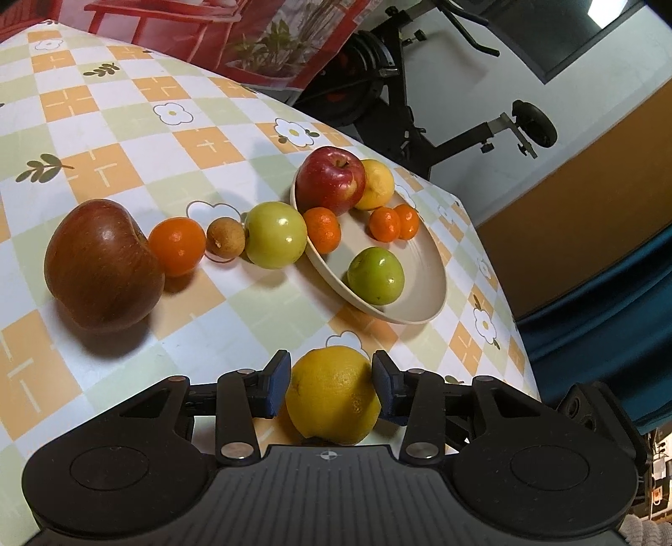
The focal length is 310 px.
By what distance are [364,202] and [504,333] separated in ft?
1.019

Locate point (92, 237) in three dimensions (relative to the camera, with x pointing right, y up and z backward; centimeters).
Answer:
(-10.0, 2.0, -10.3)

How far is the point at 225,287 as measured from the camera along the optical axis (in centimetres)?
20.1

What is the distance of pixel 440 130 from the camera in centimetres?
125.3

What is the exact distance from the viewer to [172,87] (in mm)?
265

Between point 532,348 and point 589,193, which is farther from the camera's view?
point 532,348

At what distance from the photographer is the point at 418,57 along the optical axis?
1.152 meters

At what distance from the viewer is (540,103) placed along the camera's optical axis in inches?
37.33

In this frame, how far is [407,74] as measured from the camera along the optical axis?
4.005 feet

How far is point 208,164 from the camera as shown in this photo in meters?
0.245

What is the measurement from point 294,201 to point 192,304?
114 millimetres

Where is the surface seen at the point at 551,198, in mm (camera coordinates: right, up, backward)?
(604, 236, -676)

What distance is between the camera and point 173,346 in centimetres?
16.1

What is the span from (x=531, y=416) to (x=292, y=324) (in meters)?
0.172

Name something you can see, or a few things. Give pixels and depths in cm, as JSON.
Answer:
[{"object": "table", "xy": [126, 126], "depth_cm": 20.6}, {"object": "black exercise bike", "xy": [396, 91], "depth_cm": 104.9}, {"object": "pale wall", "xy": [525, 84], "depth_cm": 94.7}]

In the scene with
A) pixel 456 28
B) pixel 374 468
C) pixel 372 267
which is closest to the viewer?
pixel 374 468

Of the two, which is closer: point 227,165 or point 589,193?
point 227,165

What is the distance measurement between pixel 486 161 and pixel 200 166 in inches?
52.61
